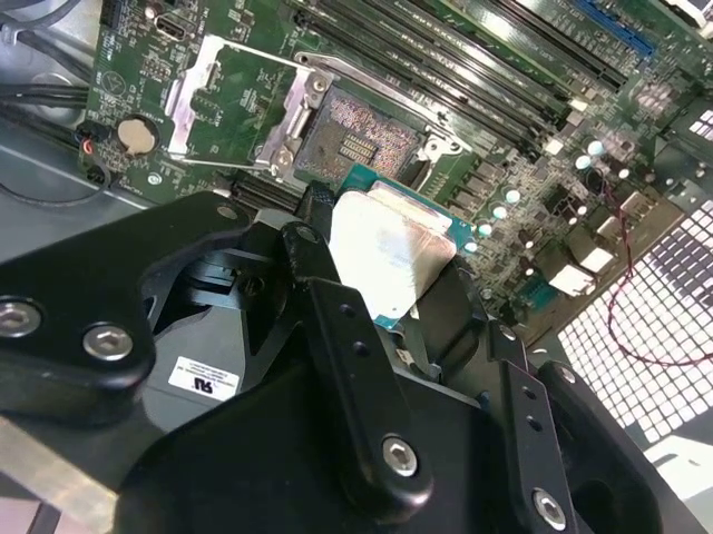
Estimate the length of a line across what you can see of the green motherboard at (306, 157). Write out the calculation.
Physical size ~ 31.9 cm
Endpoints: (103, 157), (655, 157)
Apparent size = 655 - 103 = 552 px
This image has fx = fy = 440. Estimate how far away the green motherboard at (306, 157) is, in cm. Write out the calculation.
Distance from the camera = focal length * physical size / apparent size = 440 * 31.9 / 552 = 25.4 cm
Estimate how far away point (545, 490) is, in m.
0.070
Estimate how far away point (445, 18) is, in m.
0.201
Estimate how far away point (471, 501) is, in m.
0.070
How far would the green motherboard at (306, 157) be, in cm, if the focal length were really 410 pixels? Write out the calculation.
Distance from the camera = focal length * physical size / apparent size = 410 * 31.9 / 552 = 23.7 cm
